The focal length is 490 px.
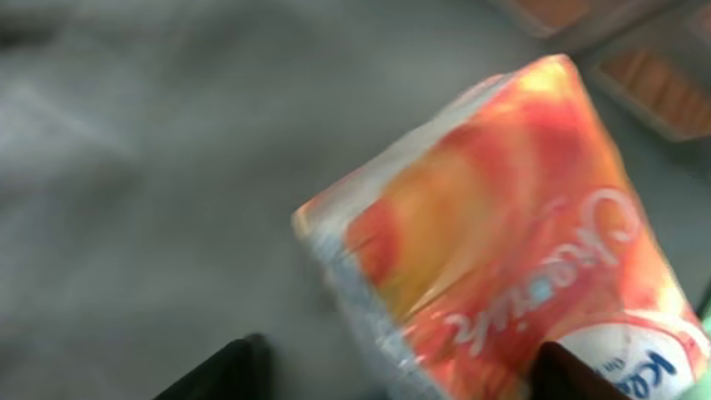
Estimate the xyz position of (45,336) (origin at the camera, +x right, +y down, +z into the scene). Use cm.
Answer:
(-5.8, 2.5, 9.4)

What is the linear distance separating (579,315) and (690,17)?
52 mm

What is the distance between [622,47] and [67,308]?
0.371 ft

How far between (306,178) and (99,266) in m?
0.043

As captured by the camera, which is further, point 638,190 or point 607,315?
point 638,190

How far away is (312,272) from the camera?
0.102m

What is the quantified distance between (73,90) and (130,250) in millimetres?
32

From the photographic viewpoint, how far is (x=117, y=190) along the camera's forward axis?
96 millimetres

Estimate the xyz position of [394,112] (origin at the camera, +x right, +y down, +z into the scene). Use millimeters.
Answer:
(9, -19, 104)

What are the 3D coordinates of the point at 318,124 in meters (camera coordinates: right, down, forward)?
(-0.008, -0.016, 0.102)

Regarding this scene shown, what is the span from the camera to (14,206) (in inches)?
3.66

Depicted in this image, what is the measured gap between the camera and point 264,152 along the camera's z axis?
10.0 cm

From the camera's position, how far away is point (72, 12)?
0.093 metres

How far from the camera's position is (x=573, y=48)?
9.1 cm

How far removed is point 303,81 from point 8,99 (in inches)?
2.11

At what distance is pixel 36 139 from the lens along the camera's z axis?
0.306ft

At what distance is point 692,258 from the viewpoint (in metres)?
0.111

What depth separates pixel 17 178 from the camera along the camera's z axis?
0.093 m
